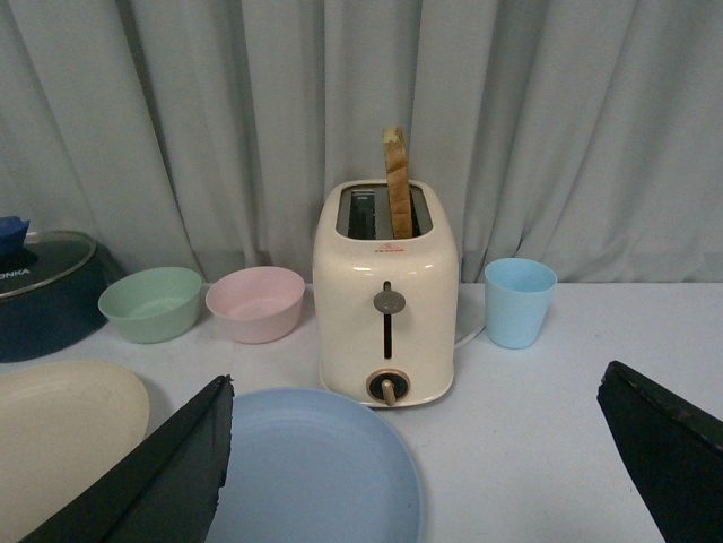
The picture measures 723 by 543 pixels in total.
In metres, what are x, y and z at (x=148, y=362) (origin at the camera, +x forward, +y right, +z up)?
(0.504, -0.241, -0.096)

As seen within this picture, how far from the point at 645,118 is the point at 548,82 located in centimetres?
13.2

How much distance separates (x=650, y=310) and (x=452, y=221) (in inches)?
10.99

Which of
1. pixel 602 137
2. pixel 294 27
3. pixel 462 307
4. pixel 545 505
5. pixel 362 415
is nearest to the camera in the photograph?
pixel 545 505

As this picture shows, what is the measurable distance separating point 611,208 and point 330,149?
0.35 metres

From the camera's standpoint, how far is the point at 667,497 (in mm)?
81

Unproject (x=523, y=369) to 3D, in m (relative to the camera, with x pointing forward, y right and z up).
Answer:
(0.481, 0.173, -0.099)

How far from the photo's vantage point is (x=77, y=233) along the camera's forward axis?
58.5cm

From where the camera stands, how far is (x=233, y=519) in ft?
1.12

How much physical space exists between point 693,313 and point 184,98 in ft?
2.18

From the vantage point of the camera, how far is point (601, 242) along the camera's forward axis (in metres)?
0.58

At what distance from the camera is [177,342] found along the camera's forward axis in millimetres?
534

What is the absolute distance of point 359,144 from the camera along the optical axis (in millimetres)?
512

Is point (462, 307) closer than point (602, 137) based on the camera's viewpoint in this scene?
No

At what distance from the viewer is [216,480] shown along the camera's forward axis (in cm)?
8.9

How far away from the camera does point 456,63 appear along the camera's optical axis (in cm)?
45.0

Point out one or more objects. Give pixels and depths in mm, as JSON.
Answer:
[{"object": "blue plate", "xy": [311, 470], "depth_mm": 376}]

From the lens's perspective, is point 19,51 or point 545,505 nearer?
point 545,505
